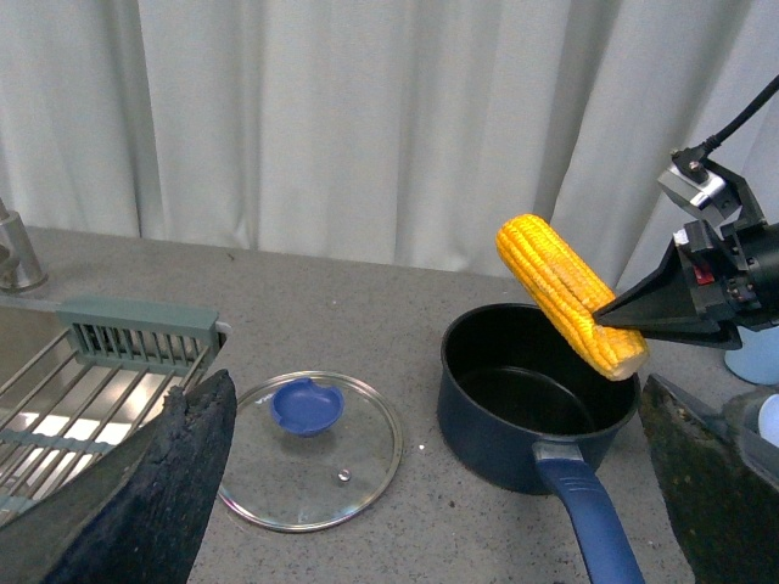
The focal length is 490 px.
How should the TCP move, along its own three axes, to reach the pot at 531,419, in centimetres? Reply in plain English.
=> 12.9 centimetres to the right, 27.1 centimetres down and 27.4 centimetres forward in the gripper frame.
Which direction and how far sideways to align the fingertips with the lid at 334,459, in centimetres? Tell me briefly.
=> It comes to 5.8 centimetres to the left.
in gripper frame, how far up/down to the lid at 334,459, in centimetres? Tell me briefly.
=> It's 26.6 centimetres down.
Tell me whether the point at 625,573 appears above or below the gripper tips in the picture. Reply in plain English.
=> In the picture, the point at 625,573 is below the gripper tips.
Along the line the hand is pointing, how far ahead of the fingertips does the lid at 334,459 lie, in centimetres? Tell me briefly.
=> 21.9 centimetres ahead.
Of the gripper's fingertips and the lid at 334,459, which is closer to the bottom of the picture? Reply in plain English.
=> The lid at 334,459 is nearer the bottom of the picture than the gripper's fingertips.
